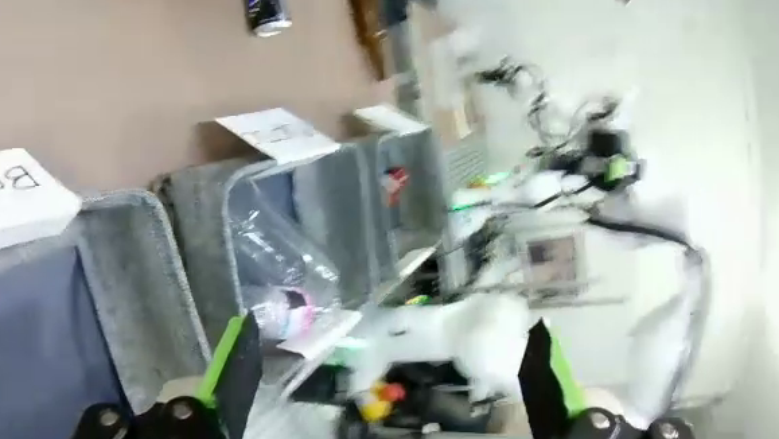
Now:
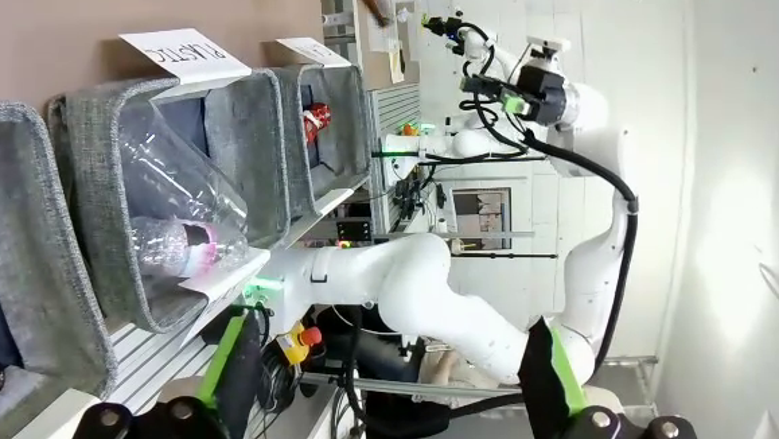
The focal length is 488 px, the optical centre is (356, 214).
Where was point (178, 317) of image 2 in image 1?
[277, 376]
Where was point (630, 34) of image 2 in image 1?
[686, 69]
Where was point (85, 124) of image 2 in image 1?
[195, 204]
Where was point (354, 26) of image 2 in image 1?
[419, 82]
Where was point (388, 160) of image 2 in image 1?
[460, 215]
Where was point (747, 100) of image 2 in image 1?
out of view
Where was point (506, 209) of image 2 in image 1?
[577, 256]
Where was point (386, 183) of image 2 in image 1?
[460, 238]
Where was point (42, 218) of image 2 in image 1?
[162, 291]
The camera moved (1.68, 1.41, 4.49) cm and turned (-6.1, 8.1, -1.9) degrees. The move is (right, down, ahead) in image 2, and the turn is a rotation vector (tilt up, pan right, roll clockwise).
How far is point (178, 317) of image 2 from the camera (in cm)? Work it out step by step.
In image 1: (277, 376)
Lens distortion: too large to triangulate
Depth by eye ~ 43.9 cm
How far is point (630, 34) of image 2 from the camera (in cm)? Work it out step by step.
In image 1: (686, 69)
Lens distortion: too large to triangulate
Depth by eye ~ 272.4 cm
